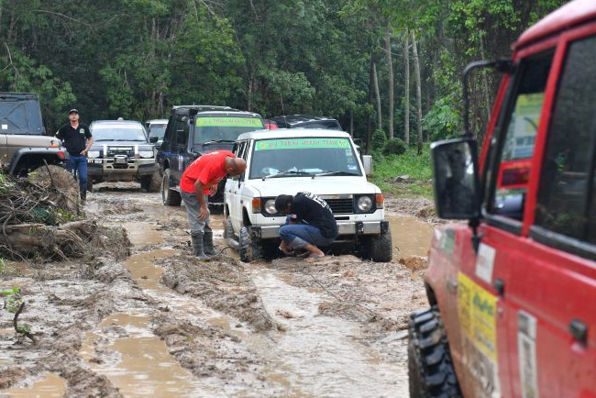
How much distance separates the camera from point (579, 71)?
2953 mm

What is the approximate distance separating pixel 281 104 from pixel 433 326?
41.2 m

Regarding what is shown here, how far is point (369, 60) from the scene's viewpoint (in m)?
52.1

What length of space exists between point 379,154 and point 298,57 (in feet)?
19.5

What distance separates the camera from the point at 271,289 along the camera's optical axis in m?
11.3

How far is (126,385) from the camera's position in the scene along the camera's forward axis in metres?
7.16

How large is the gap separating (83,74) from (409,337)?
41404 mm

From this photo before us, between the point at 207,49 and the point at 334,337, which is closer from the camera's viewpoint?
the point at 334,337

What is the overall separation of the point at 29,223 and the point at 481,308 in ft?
34.9

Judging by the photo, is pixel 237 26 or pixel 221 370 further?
pixel 237 26

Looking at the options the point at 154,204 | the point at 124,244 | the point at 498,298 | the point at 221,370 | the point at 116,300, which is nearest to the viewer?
the point at 498,298

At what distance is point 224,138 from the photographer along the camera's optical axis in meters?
21.1

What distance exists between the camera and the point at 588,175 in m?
2.81

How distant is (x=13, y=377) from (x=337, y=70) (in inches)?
1595

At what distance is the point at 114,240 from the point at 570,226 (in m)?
12.3

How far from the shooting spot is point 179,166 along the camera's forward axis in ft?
69.1

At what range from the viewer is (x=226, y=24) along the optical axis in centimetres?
4117

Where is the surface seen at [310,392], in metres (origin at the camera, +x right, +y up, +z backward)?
(0.08, -1.32, -7.00)

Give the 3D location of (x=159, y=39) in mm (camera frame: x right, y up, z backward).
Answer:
(-5849, 6700, -43841)

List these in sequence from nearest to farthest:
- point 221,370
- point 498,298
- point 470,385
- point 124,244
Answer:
point 498,298 → point 470,385 → point 221,370 → point 124,244

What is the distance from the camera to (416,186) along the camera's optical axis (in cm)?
2901

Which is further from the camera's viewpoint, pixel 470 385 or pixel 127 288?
pixel 127 288

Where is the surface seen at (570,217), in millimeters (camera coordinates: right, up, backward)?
(769, -53, -2892)
